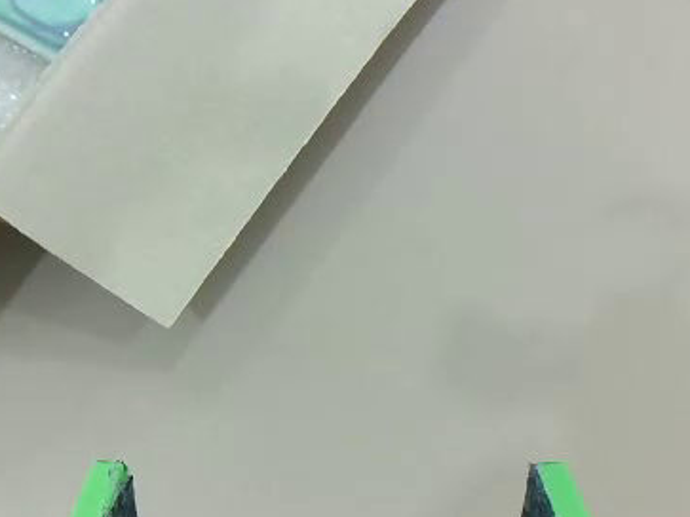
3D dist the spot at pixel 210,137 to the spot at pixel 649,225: 26.8 cm.
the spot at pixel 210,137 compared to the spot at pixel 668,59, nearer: The spot at pixel 210,137.
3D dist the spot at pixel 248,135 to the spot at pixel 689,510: 34.8 cm.
